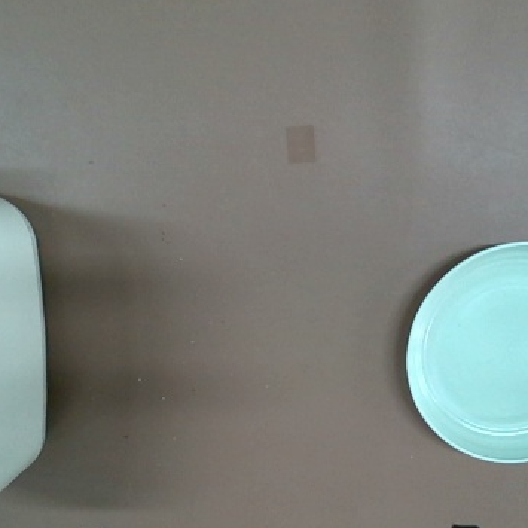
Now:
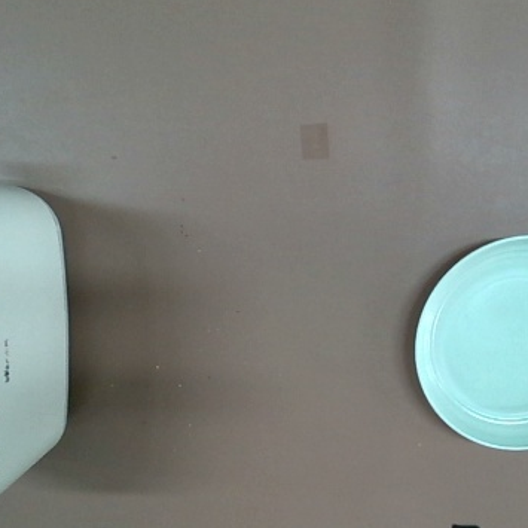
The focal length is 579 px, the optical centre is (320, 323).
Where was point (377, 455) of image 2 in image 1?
[368, 469]
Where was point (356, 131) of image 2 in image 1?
[344, 134]
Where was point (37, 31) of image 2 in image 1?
[8, 30]
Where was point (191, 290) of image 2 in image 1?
[173, 300]
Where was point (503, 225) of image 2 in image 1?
[497, 231]
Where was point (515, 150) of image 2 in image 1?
[509, 153]
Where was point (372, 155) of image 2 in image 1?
[361, 159]
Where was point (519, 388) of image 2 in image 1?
[514, 399]
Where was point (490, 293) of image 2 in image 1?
[483, 302]
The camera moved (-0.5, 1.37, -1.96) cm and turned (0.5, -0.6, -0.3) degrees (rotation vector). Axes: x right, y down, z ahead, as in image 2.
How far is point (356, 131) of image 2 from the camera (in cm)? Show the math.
Same point in image 1: (344, 134)
Lens distortion: small
Corrected for the turn = (344, 134) rotated by (-0.5, 0.6, 0.3) degrees = (351, 140)
Shift in y = 140 - 131 = 9 px, too small to triangulate
Depth ≈ 50.3 cm
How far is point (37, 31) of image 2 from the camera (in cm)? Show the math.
Same point in image 1: (8, 30)
Lens distortion: small
Corrected for the turn = (8, 30) rotated by (-0.5, 0.6, 0.3) degrees = (19, 36)
Shift in x = 19 - 37 = -18 px
Pixels from centre = 19 - 320 = -301 px
Depth = (focal length · move right - pixels from centre · move ahead) / shift = (579 · (-0.5) - (-301) · (-1.96)) / (-18) = (-289.5 - 589.96) / (-18) = -879.46 / (-18) = 48.9 cm
